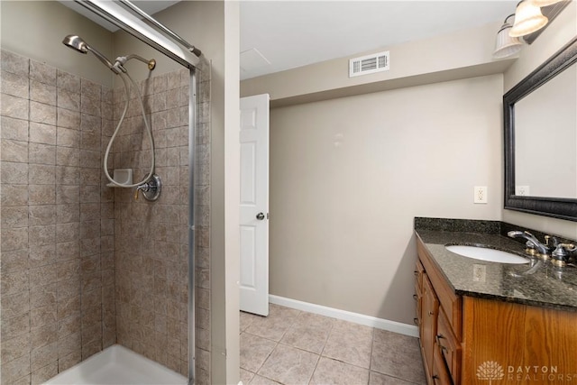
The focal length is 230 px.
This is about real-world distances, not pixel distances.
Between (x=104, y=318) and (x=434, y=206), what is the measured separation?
260 cm

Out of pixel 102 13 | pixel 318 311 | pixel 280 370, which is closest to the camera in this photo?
pixel 102 13

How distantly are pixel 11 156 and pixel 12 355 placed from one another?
1.06m

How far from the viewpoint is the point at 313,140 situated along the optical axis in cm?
231

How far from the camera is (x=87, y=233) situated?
5.08 feet

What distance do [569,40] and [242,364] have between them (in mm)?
2588

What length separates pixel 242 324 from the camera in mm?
2119

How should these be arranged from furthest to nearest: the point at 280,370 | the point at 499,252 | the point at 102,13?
the point at 280,370, the point at 499,252, the point at 102,13

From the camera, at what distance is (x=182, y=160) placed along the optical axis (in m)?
1.37

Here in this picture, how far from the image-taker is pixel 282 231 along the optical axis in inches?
97.5

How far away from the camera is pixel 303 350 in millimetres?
1756

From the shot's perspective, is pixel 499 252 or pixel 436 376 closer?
pixel 436 376

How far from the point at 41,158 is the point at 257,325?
1957mm

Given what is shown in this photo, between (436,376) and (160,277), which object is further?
(160,277)

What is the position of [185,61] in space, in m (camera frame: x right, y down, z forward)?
(-0.55, -0.70, 1.25)

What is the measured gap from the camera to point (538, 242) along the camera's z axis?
47.9 inches

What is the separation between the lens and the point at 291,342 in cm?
185

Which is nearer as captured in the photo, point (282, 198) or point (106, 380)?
point (106, 380)

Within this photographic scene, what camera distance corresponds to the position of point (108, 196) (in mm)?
1642

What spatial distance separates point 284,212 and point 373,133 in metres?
1.15

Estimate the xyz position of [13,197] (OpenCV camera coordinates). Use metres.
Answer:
(-1.47, 0.03, 1.25)

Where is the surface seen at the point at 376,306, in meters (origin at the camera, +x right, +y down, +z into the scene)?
(0.78, 1.01, 2.07)

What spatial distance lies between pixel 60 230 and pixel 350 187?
2122mm
